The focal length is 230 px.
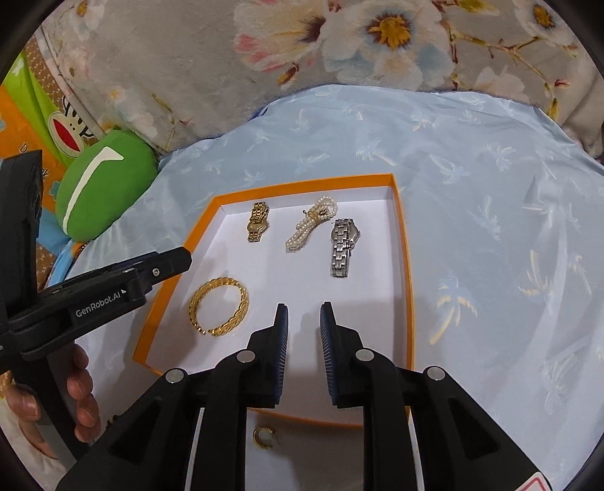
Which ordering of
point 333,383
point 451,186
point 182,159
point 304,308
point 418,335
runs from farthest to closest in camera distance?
point 182,159, point 451,186, point 304,308, point 418,335, point 333,383

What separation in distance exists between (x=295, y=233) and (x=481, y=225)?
18.2 cm

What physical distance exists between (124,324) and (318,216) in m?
0.265

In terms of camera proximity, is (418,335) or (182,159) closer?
(418,335)

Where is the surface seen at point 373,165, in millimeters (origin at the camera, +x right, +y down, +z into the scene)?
(84, -108, 260)

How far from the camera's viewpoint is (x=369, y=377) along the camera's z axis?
2.67 inches

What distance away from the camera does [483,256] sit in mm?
155

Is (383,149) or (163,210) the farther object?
(163,210)

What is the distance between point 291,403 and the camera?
0.432 ft

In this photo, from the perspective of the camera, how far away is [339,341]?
89 mm

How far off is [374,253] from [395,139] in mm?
174

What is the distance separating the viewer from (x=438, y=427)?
4.4cm

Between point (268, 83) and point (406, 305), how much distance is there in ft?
1.407

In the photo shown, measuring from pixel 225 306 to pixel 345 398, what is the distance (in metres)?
0.154

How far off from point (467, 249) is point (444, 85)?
0.329 meters

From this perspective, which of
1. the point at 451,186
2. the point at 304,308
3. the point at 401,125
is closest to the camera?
the point at 304,308

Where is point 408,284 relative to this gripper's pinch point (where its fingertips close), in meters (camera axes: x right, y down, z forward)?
(0.063, -0.018, 0.003)

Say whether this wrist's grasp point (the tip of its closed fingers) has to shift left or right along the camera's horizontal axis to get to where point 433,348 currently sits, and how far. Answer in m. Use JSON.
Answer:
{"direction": "right", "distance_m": 0.085}

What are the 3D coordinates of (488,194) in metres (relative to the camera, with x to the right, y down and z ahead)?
(0.197, -0.063, 0.185)

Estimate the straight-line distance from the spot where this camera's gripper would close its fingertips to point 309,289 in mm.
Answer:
57

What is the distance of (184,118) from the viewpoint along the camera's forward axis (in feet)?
1.352

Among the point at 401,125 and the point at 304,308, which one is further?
the point at 401,125

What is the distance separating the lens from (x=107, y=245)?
0.368m

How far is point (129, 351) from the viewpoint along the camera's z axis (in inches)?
7.42

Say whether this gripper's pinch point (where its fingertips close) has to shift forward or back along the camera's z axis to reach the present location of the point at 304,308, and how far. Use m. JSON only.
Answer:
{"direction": "forward", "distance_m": 0.047}

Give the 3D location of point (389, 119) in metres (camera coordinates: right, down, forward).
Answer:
(0.119, -0.186, 0.270)

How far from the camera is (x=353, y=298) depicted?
0.170 m
